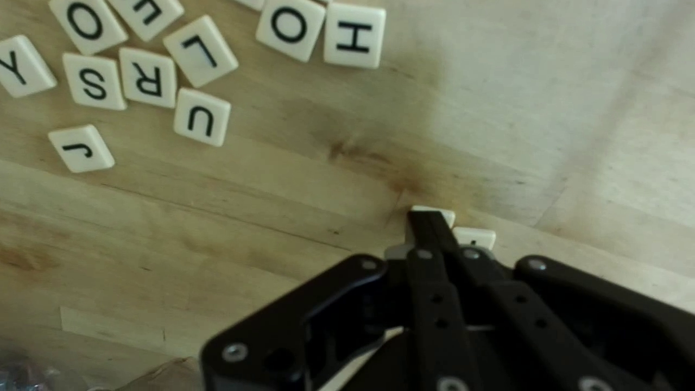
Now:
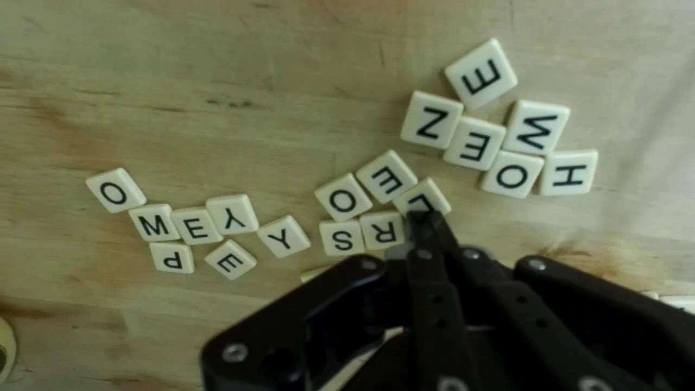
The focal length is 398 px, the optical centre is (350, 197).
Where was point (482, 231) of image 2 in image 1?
[267, 106]
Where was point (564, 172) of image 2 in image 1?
[349, 32]
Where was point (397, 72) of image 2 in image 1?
out of view
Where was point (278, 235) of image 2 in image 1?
[7, 61]
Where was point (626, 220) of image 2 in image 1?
[425, 121]
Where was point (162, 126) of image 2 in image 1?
out of view
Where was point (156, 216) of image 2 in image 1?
out of view
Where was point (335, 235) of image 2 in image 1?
[83, 74]
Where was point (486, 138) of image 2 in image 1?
out of view
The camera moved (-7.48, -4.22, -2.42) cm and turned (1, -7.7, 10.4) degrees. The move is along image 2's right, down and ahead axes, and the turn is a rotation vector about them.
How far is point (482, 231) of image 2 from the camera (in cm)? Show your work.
Match in image 1: (267, 106)
Lens distortion: small
Without the rotation = (267, 106) rotated by (-1, 7.7, -10.4) degrees = (308, 126)
Shift in x = 308 - 482 = -174 px
Pixels from centre = 308 - 350 = -42 px
Depth = (focal length · move right - pixels from centre · move ahead) / shift = (398 · (-7.48) - (-42) · (-2.42)) / (-174) = (-2977.04 - 101.64) / (-174) = -3078.68 / (-174) = 17.7 cm
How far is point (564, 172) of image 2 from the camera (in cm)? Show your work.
Match in image 1: (349, 32)
Lens distortion: small
Without the rotation = (349, 32) rotated by (-1, 7.7, -10.4) degrees = (373, 38)
Shift in x = 373 - 564 = -191 px
Pixels from centre = 373 - 350 = 23 px
Depth = (focal length · move right - pixels from centre · move ahead) / shift = (398 · (-7.48) - 23 · (-2.42)) / (-191) = (-2977.04 - (-55.66)) / (-191) = -2921.38 / (-191) = 15.3 cm
